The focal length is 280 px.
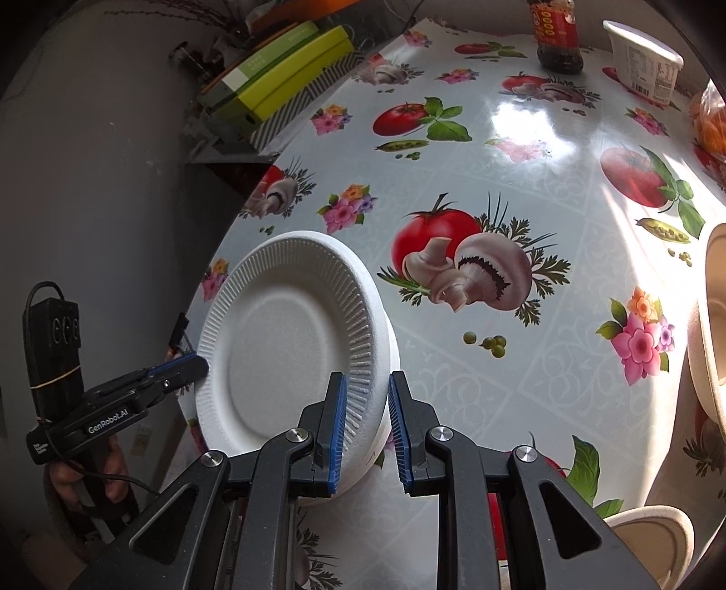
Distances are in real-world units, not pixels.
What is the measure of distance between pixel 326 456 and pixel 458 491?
3.8 cm

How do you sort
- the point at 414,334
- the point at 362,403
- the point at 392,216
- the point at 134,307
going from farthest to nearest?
the point at 134,307 → the point at 392,216 → the point at 414,334 → the point at 362,403

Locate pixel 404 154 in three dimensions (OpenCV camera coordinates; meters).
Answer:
(0.039, -0.144, 0.231)

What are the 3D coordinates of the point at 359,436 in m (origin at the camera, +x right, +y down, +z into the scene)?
(-0.001, 0.056, 0.113)

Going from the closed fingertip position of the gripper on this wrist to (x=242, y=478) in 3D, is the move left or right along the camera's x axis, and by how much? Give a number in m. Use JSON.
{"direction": "left", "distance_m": 0.035}

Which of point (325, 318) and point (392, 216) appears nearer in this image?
point (325, 318)

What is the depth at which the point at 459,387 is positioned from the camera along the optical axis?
0.470 feet

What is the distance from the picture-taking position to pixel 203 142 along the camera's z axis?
2.317ft

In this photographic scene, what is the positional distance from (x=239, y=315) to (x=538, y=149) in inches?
10.93

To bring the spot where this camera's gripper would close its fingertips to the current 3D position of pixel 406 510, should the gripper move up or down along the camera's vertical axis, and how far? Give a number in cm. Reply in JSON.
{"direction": "down", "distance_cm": 7.9}

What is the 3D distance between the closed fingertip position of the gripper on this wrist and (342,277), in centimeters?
5.6

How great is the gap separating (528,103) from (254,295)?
31.9 centimetres

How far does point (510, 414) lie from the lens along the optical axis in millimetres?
125

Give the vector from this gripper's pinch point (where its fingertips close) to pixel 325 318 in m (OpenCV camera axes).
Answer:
(-0.022, -0.031, 0.026)

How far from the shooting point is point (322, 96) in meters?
0.406

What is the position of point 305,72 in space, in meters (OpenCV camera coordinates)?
(-0.104, -0.429, 0.364)

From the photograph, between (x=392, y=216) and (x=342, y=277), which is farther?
(x=392, y=216)

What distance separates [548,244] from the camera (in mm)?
145

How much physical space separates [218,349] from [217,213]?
3.277 ft

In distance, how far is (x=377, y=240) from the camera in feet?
0.680

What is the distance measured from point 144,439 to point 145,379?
1.289 meters

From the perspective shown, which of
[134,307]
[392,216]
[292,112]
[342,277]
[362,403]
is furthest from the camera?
[134,307]

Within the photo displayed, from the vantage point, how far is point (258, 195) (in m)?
0.308

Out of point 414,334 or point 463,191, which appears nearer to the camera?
point 414,334

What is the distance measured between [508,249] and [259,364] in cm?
18.3

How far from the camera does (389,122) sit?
10.40 inches

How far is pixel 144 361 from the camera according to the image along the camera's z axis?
0.961m
